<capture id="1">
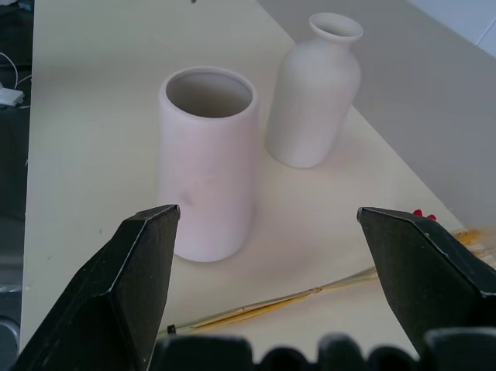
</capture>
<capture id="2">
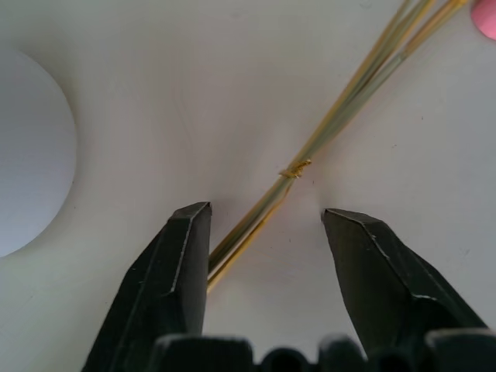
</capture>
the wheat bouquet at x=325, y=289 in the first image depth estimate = 26.1 centimeters
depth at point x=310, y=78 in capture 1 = 26.8 centimeters
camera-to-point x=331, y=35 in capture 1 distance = 24.9 centimeters
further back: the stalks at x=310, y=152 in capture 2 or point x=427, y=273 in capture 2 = the stalks at x=310, y=152 in capture 2
